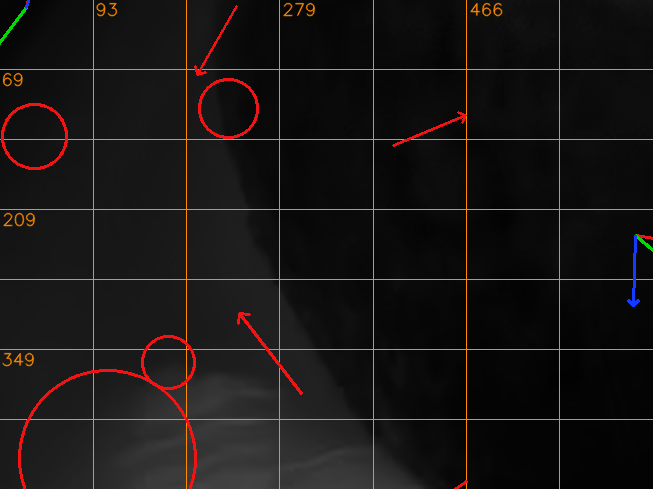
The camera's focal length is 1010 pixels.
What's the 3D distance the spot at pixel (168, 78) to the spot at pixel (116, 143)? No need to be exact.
1 cm
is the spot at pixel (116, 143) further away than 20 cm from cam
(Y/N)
N
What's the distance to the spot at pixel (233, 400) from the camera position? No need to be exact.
11 cm
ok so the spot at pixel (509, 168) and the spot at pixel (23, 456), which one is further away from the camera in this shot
the spot at pixel (23, 456)
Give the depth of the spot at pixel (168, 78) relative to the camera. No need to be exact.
10 cm
